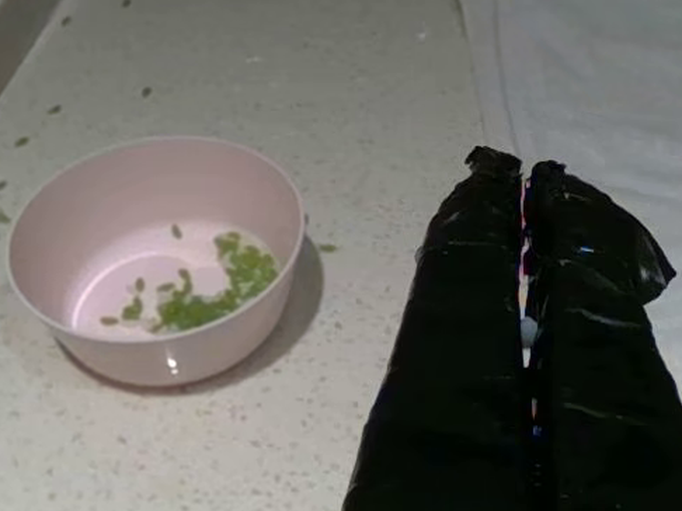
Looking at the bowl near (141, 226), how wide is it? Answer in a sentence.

Width-wise, the bowl near (141, 226) comes in at 0.119 meters.

